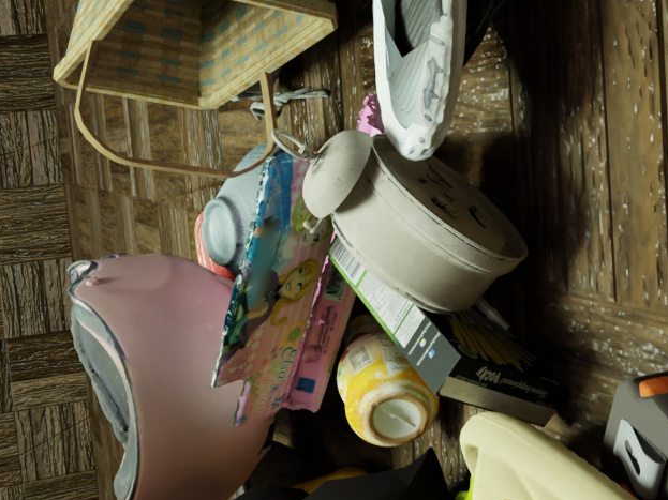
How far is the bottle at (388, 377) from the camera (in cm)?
68.4
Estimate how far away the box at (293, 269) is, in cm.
66.5
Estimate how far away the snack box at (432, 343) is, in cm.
56.7
